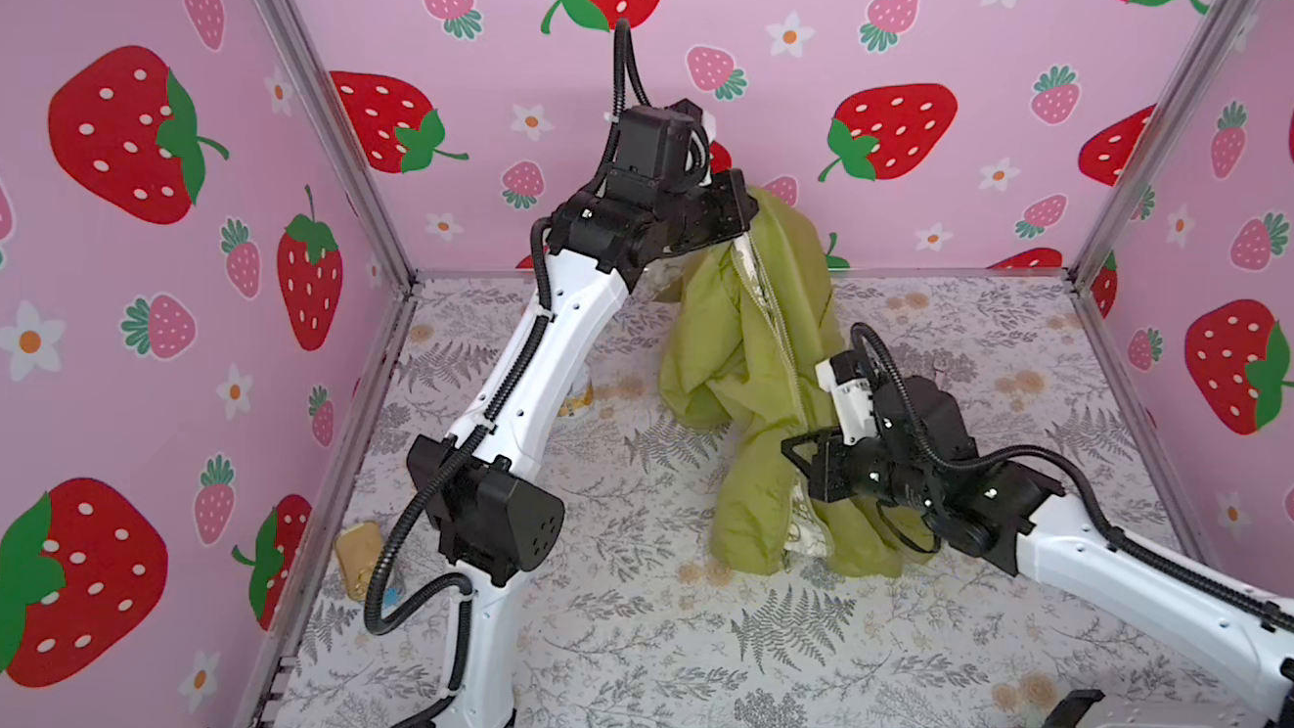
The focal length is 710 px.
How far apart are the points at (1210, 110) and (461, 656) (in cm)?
112.7
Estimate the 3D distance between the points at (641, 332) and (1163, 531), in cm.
78.9
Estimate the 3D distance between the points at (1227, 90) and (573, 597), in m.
1.078
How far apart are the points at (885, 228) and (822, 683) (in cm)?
72.3
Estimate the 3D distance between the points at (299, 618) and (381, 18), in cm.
77.4
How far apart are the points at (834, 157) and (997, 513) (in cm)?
68.0
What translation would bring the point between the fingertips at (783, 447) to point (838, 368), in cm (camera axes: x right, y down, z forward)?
4.8, -9.2, -7.5
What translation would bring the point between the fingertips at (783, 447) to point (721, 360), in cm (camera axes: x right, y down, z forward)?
-6.9, -9.6, 8.5
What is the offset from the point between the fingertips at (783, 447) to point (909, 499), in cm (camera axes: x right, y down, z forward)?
9.9, 2.6, -14.7
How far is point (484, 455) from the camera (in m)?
0.521
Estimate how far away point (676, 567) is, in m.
0.919
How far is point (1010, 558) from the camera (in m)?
0.568
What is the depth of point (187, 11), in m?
0.767
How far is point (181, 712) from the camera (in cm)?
76.1
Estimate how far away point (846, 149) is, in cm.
108.4
